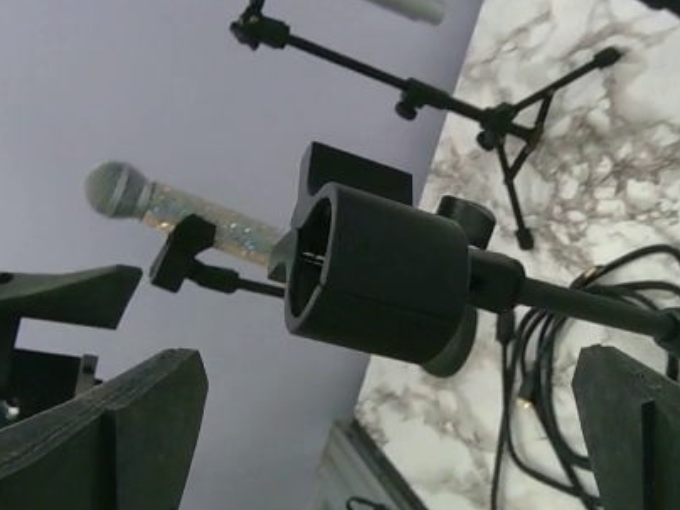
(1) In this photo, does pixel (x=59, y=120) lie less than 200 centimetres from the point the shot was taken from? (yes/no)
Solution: Yes.
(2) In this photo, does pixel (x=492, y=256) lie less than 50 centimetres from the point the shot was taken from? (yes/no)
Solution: Yes.
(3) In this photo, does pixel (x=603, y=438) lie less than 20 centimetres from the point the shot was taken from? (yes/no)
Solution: Yes.
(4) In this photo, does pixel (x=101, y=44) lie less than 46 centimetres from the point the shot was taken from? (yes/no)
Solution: No.
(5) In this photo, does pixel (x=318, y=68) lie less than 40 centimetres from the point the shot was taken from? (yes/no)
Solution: No.
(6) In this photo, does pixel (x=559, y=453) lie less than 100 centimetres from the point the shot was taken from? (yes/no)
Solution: Yes.
